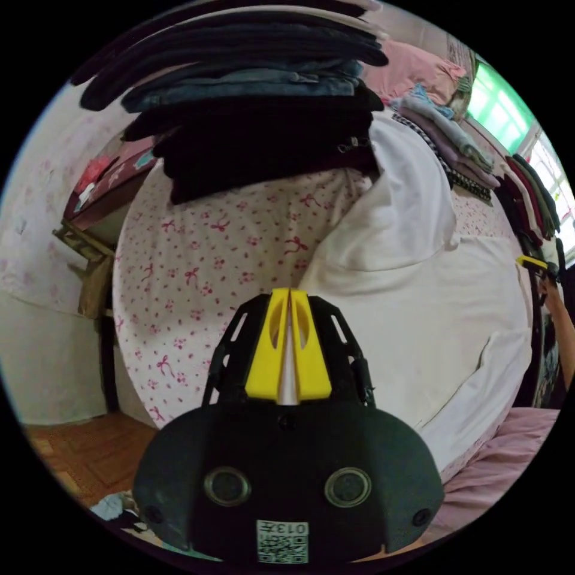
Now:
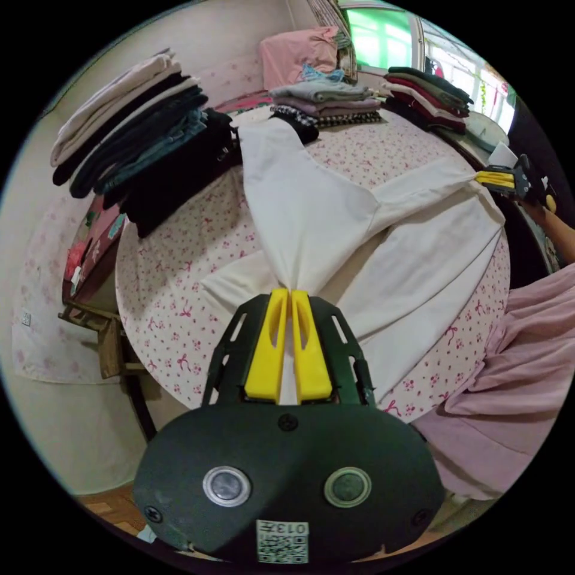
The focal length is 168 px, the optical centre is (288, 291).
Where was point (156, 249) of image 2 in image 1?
[189, 239]
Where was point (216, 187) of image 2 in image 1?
[317, 187]
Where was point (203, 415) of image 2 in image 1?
on the gripper
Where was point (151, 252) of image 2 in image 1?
[180, 239]
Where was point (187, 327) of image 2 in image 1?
hidden
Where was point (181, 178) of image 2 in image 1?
[273, 146]
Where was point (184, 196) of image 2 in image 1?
[263, 173]
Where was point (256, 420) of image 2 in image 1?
on the gripper
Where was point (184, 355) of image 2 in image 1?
hidden
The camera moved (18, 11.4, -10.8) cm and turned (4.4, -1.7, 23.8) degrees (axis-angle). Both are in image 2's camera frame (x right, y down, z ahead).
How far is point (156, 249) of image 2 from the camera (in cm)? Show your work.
In image 1: (189, 239)
Lens distortion: too large to triangulate
Depth: about 35.0 cm
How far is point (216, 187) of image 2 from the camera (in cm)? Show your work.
In image 1: (317, 187)
Lens distortion: too large to triangulate
Depth: about 37.8 cm
